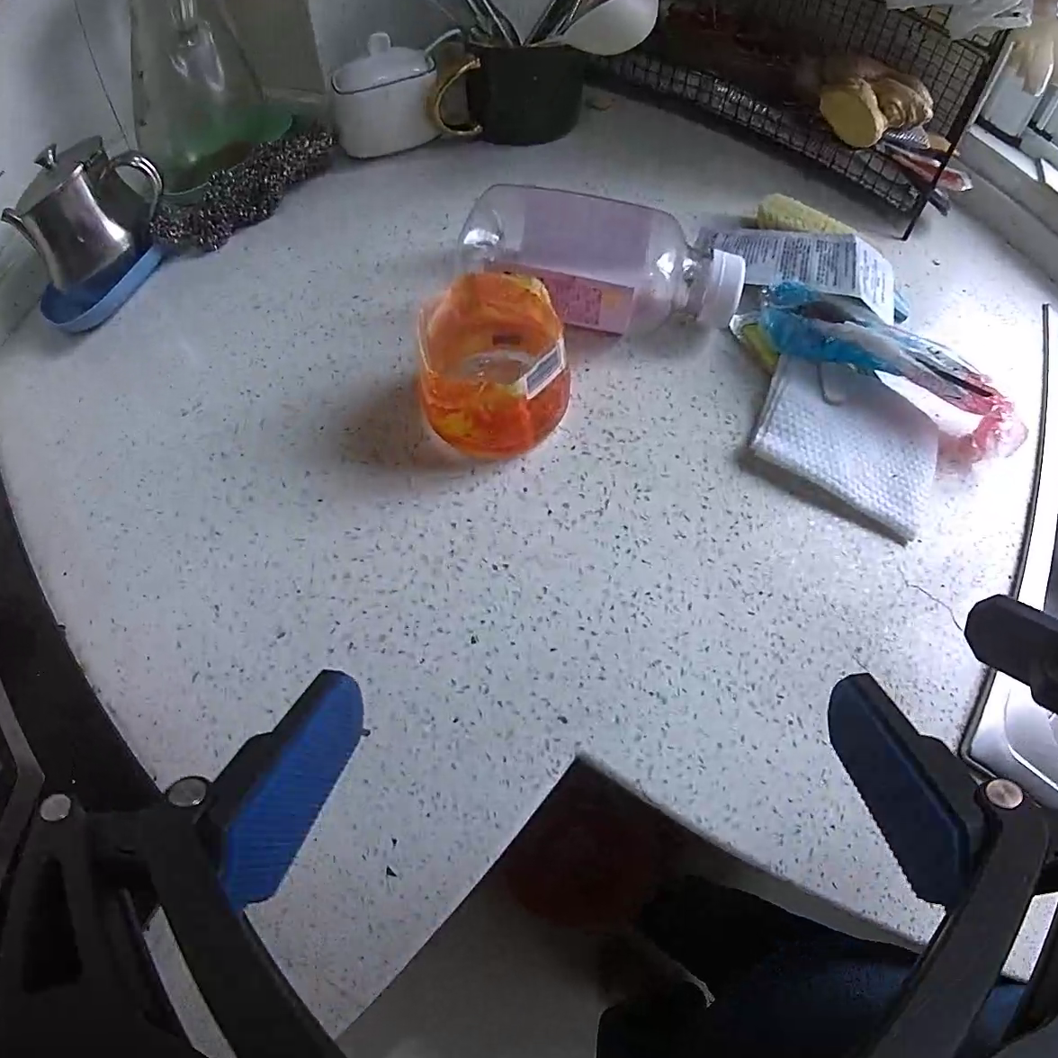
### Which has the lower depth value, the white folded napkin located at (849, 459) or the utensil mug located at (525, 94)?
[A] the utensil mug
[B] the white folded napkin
B

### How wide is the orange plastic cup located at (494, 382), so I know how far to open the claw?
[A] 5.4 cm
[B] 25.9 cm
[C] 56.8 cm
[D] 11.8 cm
A

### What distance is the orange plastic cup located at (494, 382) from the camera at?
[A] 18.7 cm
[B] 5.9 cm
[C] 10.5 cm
A

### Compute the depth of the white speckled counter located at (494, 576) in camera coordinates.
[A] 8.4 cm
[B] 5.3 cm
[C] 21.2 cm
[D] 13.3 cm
C

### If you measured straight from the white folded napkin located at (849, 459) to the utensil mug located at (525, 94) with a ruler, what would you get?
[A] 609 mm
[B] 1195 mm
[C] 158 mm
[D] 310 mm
D

